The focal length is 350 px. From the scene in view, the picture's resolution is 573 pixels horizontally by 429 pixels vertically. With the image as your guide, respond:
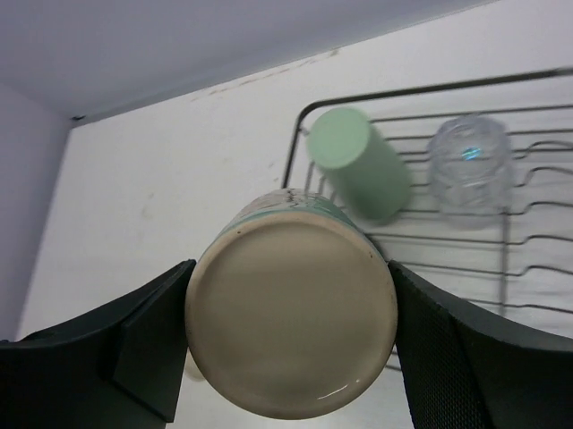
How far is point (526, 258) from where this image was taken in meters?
0.349

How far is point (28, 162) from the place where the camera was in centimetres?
76.0

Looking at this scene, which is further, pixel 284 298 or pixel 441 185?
pixel 441 185

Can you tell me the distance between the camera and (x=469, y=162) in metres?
0.295

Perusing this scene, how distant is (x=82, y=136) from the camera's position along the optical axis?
0.786 meters

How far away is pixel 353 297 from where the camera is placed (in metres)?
0.116

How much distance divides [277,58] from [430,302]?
57.6 centimetres

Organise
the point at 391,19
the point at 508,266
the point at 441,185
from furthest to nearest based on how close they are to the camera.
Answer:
the point at 391,19 → the point at 508,266 → the point at 441,185

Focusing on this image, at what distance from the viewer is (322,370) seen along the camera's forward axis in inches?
4.75

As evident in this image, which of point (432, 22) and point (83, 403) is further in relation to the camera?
point (432, 22)

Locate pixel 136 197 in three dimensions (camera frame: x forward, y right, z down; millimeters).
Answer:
(643, -288, -42)

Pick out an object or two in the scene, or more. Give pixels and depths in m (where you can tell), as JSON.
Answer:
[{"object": "clear glass", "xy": [471, 166]}, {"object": "mint green cup", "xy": [358, 166], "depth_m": 0.307}]

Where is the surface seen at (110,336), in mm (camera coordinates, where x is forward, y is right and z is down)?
(74, -39, 25)

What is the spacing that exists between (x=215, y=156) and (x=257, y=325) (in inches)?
19.62

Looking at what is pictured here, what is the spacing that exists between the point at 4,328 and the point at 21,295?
0.068m

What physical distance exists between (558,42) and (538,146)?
5.12 inches

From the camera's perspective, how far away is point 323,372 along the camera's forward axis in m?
0.121

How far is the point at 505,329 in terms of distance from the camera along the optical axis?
0.075m
